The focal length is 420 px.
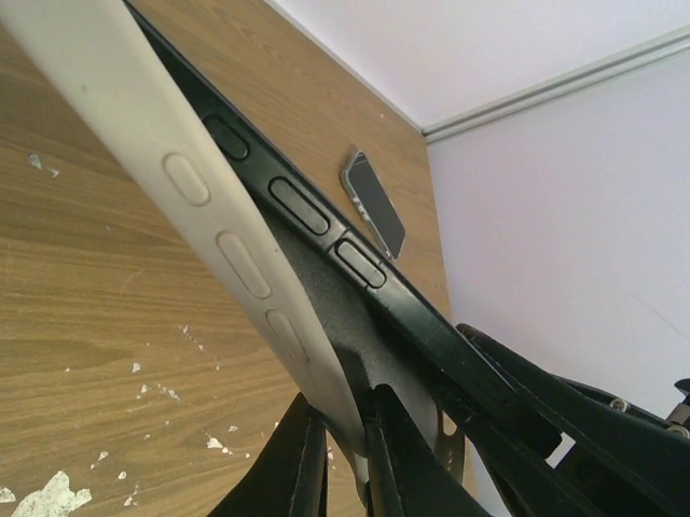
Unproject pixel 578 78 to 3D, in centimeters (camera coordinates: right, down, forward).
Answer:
(39.8, -31.4, 70.9)

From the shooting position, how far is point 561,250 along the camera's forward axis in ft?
2.33

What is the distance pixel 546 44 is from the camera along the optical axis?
0.64m

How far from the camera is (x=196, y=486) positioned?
0.946 ft

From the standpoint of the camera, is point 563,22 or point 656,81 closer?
point 563,22

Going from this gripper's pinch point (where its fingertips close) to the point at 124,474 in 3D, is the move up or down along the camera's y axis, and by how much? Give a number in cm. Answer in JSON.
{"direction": "down", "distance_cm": 9.3}

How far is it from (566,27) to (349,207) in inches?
16.70

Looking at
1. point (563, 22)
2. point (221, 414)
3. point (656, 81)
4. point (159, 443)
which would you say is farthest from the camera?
point (656, 81)

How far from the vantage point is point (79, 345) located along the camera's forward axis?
0.802 ft

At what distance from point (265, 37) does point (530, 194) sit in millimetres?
526

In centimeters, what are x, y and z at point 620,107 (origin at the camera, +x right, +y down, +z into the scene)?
(45.3, -25.5, 68.4)

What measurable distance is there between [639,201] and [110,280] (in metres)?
0.73

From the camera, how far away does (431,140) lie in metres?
0.86

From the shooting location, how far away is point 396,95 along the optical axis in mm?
731

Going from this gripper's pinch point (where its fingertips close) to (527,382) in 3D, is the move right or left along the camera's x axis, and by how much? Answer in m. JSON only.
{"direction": "right", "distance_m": 0.044}

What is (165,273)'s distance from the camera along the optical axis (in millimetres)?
300

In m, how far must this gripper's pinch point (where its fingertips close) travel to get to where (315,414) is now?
0.02

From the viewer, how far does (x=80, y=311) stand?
0.815ft

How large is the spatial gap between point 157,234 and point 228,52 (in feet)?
0.67

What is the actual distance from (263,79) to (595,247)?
57.7 cm

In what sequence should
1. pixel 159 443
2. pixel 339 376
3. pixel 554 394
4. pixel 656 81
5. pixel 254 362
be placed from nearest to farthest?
pixel 339 376 < pixel 554 394 < pixel 159 443 < pixel 254 362 < pixel 656 81

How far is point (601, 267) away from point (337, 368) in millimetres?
733

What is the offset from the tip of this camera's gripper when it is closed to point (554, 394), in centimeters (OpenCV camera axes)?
(4.9, -0.3, 0.4)

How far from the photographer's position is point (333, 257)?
72mm

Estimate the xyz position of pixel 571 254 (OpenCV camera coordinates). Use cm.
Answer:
(38.2, -1.4, 70.3)

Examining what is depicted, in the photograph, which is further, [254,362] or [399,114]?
[399,114]

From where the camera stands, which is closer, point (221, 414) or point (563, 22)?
point (221, 414)
